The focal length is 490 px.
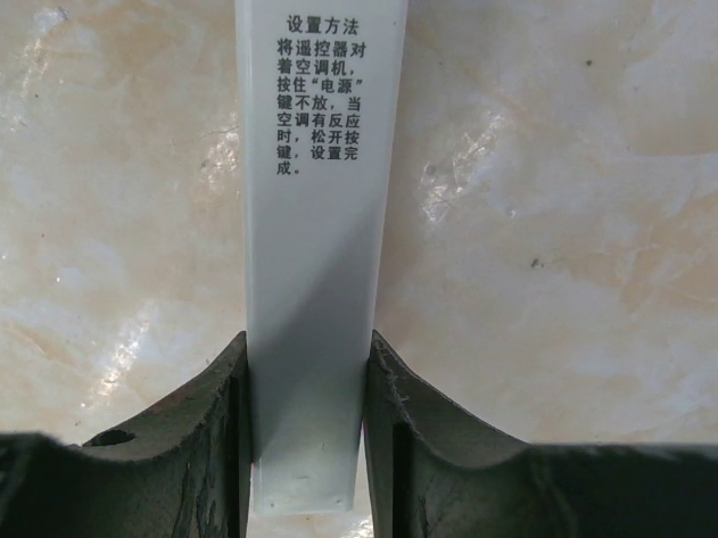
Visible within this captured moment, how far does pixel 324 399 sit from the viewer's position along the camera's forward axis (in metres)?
0.119

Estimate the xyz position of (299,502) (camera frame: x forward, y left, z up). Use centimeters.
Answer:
(13.4, 1.6, -6.5)

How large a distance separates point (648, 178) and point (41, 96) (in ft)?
0.560

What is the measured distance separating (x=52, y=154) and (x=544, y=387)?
175mm

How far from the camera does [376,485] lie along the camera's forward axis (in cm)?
11.6

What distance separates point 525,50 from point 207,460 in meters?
0.119

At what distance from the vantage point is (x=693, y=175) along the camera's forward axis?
0.142 metres

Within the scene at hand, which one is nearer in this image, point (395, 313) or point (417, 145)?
point (417, 145)

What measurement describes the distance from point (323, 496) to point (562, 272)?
9.7cm

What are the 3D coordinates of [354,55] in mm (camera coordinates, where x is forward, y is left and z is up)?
(82, 1, 36)

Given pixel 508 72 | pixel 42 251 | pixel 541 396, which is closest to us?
pixel 508 72

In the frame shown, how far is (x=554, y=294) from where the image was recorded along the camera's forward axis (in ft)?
0.519

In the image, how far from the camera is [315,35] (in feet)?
0.261

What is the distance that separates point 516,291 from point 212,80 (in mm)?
109

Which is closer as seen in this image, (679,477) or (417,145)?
(679,477)

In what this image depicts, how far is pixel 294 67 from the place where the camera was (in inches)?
3.20

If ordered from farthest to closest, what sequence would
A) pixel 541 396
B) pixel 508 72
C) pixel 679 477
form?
pixel 541 396
pixel 508 72
pixel 679 477

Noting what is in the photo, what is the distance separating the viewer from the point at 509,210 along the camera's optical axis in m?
0.146

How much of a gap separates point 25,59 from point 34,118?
16mm

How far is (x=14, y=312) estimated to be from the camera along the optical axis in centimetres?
16.2

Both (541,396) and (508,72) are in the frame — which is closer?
(508,72)

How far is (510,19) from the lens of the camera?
0.124 m

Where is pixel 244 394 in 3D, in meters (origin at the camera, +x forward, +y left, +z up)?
(0.112, 0.027, -0.029)
